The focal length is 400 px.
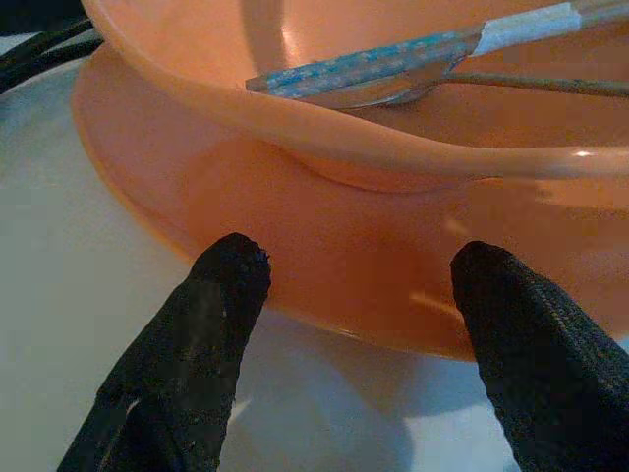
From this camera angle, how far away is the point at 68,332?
113 mm

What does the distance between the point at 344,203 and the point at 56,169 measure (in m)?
0.106

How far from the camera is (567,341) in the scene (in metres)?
0.064

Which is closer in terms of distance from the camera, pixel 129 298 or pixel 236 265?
pixel 236 265

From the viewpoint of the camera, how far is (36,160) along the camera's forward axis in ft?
0.487

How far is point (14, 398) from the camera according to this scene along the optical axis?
0.102 metres

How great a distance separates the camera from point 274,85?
11.9 centimetres

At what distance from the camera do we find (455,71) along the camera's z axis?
140 mm

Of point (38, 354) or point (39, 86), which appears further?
point (39, 86)

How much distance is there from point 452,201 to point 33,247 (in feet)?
0.455

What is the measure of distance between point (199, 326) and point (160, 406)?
1.5 centimetres

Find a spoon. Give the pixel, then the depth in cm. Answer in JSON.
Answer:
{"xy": [393, 69], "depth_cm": 12.3}

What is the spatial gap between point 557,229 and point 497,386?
0.231 ft

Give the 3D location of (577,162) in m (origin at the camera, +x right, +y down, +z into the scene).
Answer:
(0.042, -0.012, 0.064)

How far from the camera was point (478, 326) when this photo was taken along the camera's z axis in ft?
0.279

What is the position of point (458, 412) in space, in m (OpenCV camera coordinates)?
(0.035, 0.044, 0.100)

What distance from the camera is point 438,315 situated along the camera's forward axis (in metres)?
0.104

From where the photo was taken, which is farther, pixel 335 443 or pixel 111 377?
pixel 335 443
